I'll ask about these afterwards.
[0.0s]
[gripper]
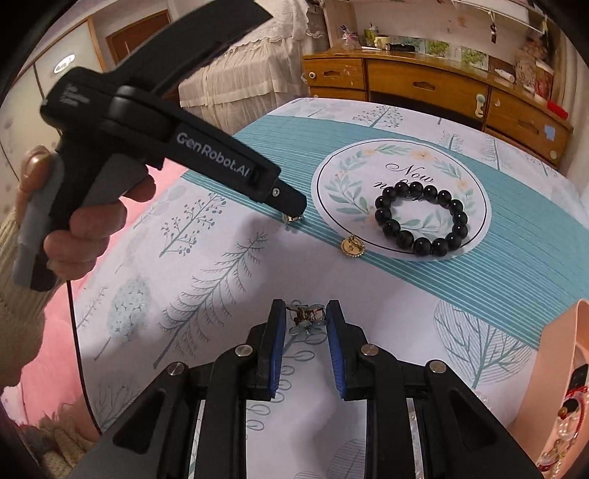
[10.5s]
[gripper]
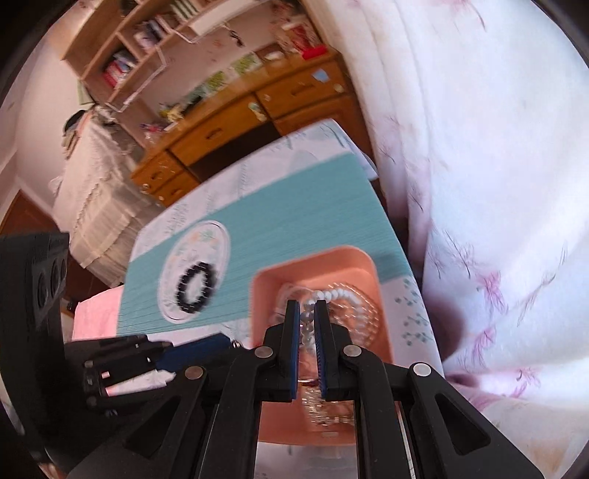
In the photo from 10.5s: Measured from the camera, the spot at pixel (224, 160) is 97 cm away.
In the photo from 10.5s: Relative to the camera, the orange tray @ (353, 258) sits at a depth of 23 cm.
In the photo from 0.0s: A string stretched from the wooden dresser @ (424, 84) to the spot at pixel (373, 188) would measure 76 cm.
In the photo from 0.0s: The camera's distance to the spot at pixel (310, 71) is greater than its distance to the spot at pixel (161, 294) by 63 cm.
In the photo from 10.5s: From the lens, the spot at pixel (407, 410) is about 6 cm away.
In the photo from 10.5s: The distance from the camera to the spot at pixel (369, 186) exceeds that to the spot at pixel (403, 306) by 9 cm.
